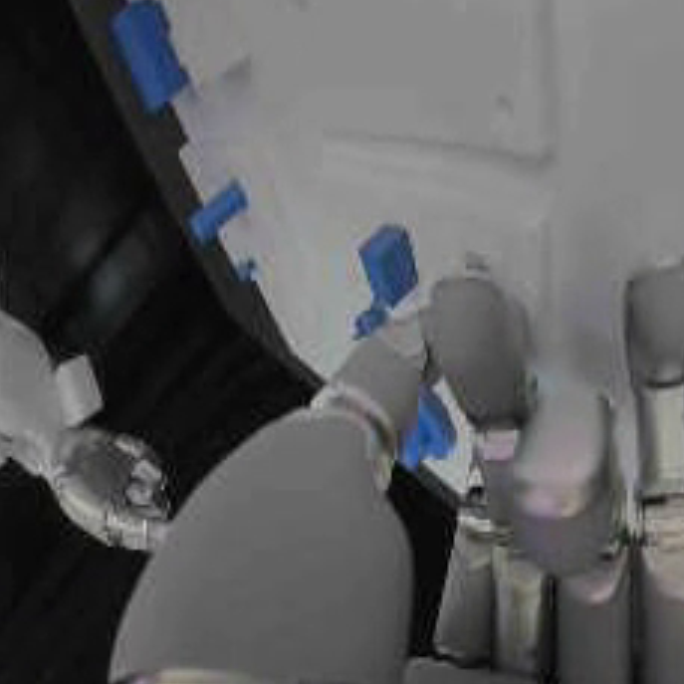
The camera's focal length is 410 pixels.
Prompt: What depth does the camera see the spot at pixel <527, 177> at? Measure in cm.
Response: roughly 11.4 centimetres

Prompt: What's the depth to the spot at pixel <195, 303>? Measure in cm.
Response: roughly 131.4 centimetres

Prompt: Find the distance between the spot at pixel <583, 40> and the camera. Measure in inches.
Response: roughly 3.1 inches

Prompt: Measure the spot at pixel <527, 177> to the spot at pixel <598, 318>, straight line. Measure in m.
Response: roughly 0.044 metres

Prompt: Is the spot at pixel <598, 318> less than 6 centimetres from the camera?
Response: nope

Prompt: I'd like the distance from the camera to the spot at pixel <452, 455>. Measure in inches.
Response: roughly 10.5 inches

